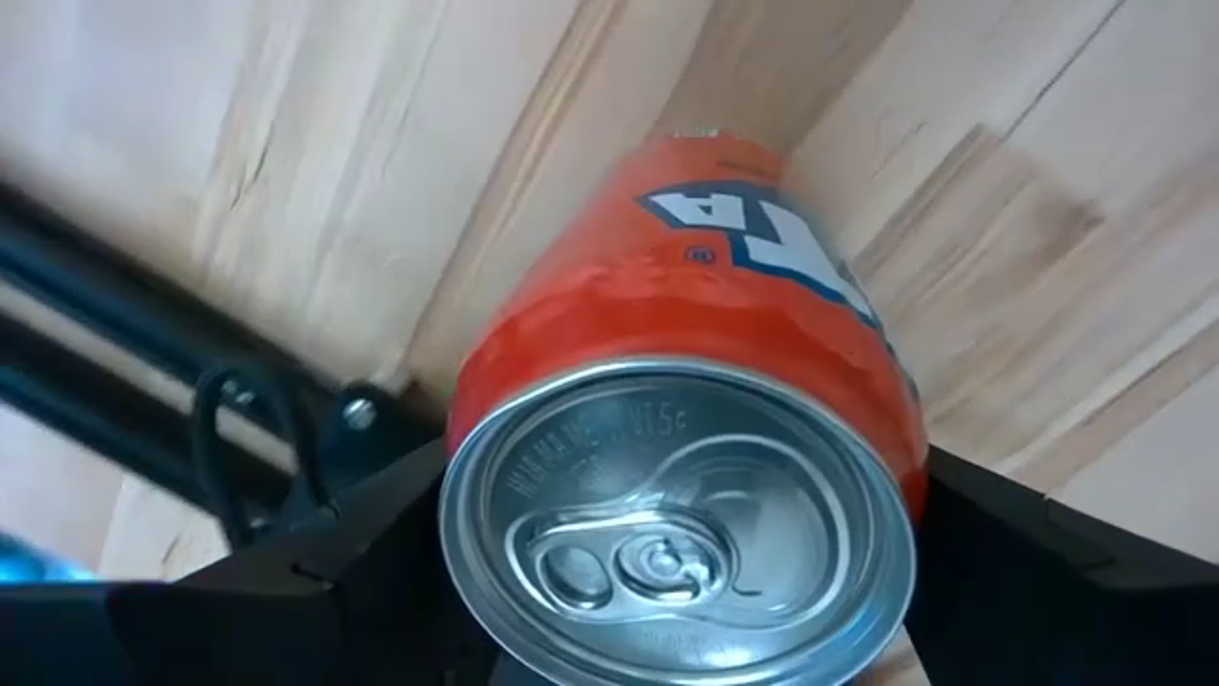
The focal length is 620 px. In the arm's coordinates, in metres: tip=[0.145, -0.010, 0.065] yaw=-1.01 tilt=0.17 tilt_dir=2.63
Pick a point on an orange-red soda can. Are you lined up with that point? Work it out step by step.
Orange-red soda can: at (688, 475)
Where the gripper would land: (670, 456)
Error right in the picture ≈ 0.003 m
Error up in the picture ≈ 0.020 m, after correcting for the viewing angle (in raw pixels, the point is below the landing spot)
Picture right, in the arm's axes = (cos(yaw), sin(yaw)) = (cos(-1.01), sin(-1.01)) = (0.532, -0.847)
Picture up, in the arm's axes = (-sin(yaw), cos(yaw)) = (0.847, 0.532)
Move = error right × picture right + error up × picture up = 0.003 × (0.532, -0.847) + 0.020 × (0.847, 0.532) = (0.019, 0.008) m
Goal = tip + move = (0.145, -0.010) + (0.019, 0.008) = (0.164, -0.002) m
Length of the move = √(0.019² + 0.008²) = 0.021 m
Lined up (within 0.02 m)? 0.021 ≥ 0.02, so no
